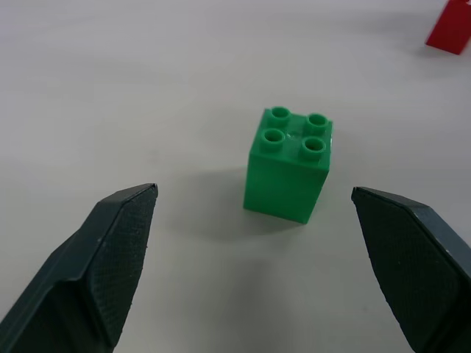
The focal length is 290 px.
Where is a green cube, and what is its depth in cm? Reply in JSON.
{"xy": [288, 166], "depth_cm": 11.2}
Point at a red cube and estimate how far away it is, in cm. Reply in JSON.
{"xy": [450, 32], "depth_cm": 24.1}
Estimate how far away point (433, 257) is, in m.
0.06
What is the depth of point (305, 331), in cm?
9.3
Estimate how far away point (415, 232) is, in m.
0.07
